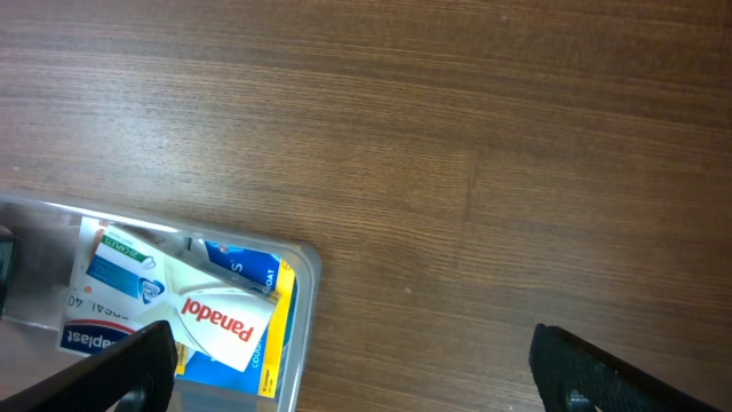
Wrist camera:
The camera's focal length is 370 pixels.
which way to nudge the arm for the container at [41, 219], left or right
Going by the photo, left.

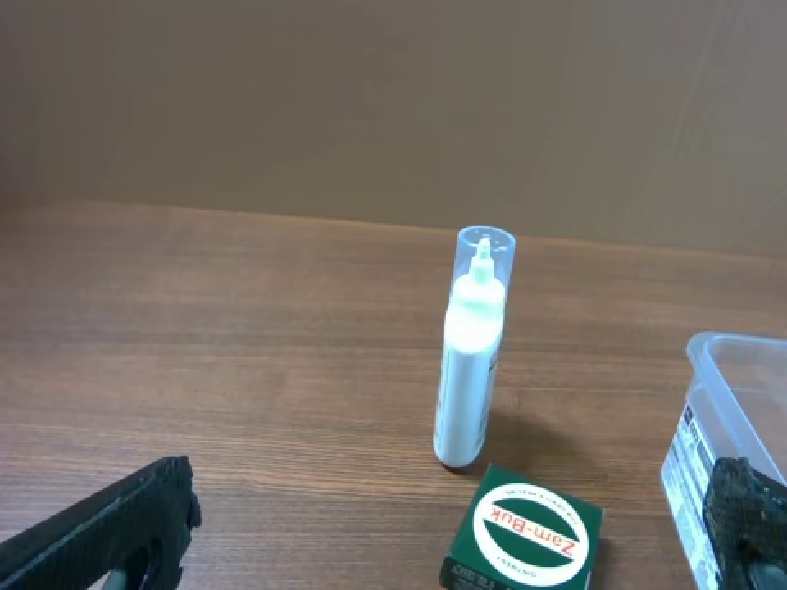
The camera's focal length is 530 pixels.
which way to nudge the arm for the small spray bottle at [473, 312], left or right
Going by the photo, right.

